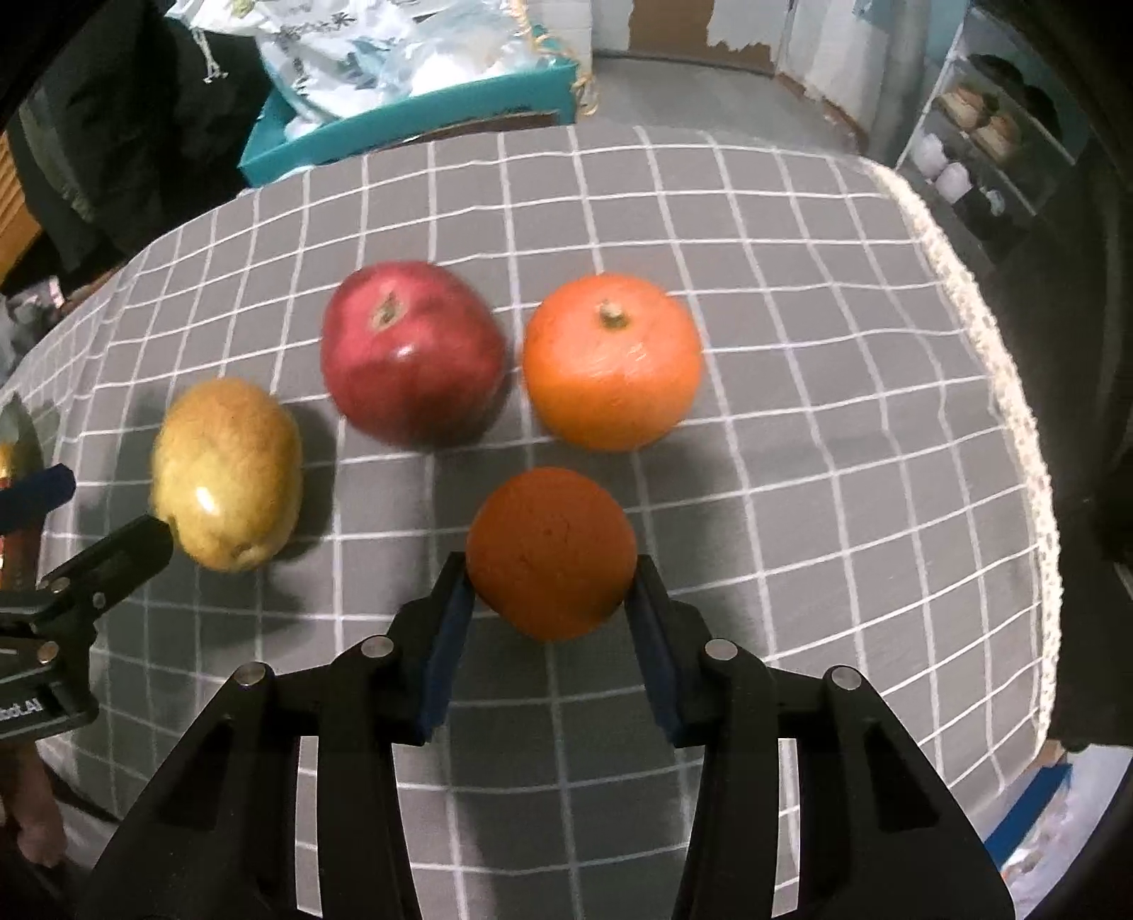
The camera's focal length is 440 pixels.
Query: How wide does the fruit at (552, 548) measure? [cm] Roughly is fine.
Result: 4
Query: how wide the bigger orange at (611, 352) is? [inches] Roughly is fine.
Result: 2
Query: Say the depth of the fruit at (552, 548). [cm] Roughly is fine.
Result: 10
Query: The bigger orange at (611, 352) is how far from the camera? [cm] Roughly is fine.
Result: 12
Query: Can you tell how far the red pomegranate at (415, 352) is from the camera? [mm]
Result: 123
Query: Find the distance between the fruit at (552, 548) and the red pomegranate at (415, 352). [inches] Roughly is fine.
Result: 3
